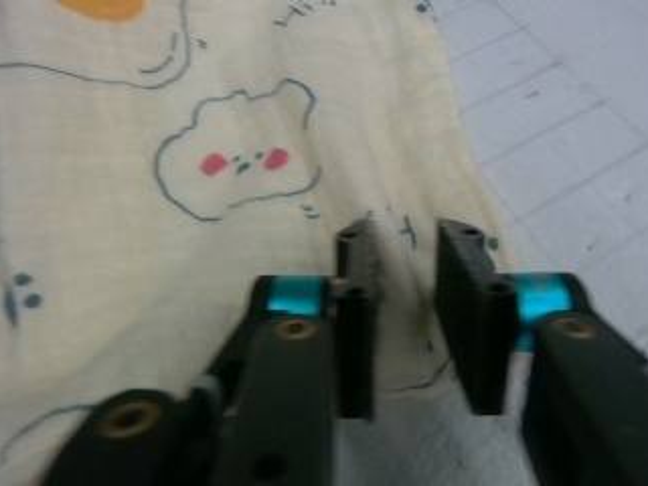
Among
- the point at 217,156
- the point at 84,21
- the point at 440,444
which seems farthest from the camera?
the point at 84,21

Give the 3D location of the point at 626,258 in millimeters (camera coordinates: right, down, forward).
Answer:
(77, 4, 105)

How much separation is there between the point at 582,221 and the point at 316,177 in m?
0.071

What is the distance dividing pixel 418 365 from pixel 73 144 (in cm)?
11.6

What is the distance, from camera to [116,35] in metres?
0.165

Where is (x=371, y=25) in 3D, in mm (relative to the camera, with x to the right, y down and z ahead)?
(17, -76, 153)

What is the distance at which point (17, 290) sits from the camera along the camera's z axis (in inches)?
4.17

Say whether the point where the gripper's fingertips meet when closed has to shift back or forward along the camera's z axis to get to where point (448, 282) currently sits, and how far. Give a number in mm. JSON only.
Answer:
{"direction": "back", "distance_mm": 27}

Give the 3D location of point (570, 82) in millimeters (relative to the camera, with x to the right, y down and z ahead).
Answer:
(77, -51, 132)

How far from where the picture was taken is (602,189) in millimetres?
114

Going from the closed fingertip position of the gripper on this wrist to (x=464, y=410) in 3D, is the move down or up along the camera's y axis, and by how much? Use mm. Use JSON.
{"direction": "down", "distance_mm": 31}

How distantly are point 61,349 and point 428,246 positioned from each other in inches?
3.27

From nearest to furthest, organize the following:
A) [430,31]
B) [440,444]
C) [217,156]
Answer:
[440,444] < [217,156] < [430,31]

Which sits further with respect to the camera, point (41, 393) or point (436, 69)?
point (436, 69)

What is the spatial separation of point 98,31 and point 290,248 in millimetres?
126

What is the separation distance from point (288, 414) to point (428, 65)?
12.4 cm

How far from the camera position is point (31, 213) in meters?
0.119

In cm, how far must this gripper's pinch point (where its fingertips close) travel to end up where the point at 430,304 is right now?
2.1

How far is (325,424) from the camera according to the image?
5.2cm

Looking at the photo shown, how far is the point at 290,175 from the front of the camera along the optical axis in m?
0.115

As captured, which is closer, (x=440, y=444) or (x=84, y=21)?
(x=440, y=444)

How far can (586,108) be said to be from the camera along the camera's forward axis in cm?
12.6

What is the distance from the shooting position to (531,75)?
5.31 inches

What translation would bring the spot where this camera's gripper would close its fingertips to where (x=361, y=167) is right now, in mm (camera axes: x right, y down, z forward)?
(-8, -26, 2)

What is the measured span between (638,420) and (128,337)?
0.093 m

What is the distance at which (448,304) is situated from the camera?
0.277 feet

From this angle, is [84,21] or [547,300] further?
[84,21]
